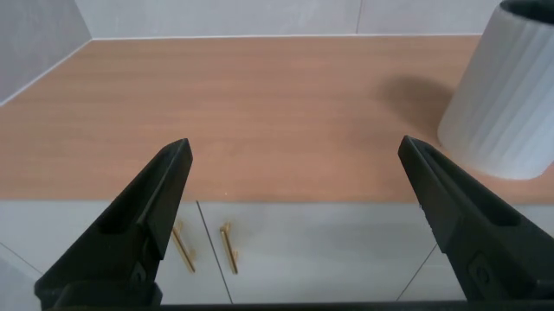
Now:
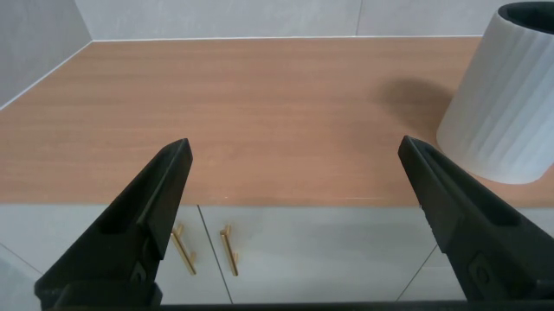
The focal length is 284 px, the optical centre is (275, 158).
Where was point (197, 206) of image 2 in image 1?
[197, 202]
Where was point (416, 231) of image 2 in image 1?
[417, 228]
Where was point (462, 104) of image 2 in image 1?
[463, 100]
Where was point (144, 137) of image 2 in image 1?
[143, 135]
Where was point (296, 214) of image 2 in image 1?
[296, 211]
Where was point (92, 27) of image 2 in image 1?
[91, 25]
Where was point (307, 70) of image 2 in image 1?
[307, 68]
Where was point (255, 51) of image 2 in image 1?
[255, 49]
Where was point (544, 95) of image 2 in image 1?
[545, 90]
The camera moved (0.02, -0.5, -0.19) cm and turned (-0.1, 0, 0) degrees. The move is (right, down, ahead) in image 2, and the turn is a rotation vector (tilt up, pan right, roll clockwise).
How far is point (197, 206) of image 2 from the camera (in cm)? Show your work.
Same point in image 1: (197, 202)
Lens distortion: small
Without the rotation = (197, 202) rotated by (0.1, 0, 0) degrees = (197, 201)
Disparity in y = 201 − 206 = -5 px, too small to triangulate
Depth by eye ≈ 40.7 cm
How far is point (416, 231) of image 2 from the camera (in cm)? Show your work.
Same point in image 1: (417, 228)
Lens distortion: small
Without the rotation = (417, 228) rotated by (0.1, 0, 0) degrees = (417, 227)
Disparity in y = 227 − 231 = -4 px, too small to triangulate
Depth by eye ≈ 43.7 cm
